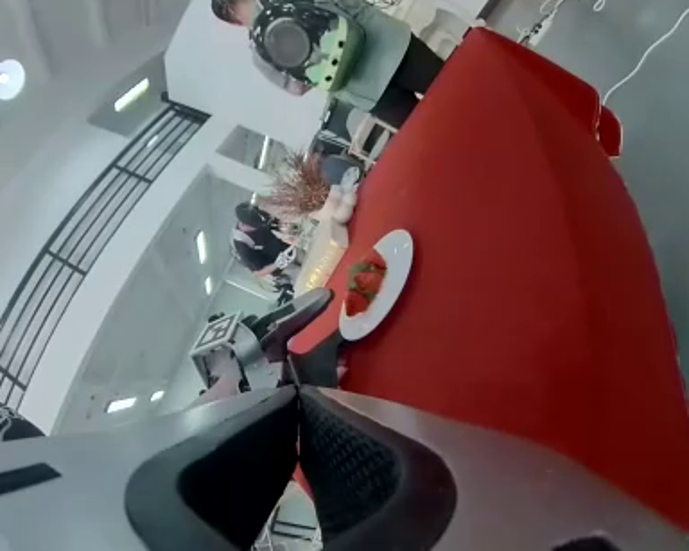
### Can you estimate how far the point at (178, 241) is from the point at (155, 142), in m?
Looks like 1.572 meters.

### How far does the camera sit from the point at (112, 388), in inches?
Roughly 117.9 inches from the viewpoint.

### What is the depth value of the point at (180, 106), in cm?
Roughly 345.1 centimeters.

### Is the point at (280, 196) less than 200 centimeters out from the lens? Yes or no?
yes

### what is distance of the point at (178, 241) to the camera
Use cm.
Looks like 363.0 centimeters.

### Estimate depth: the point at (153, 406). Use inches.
Around 165.9 inches.

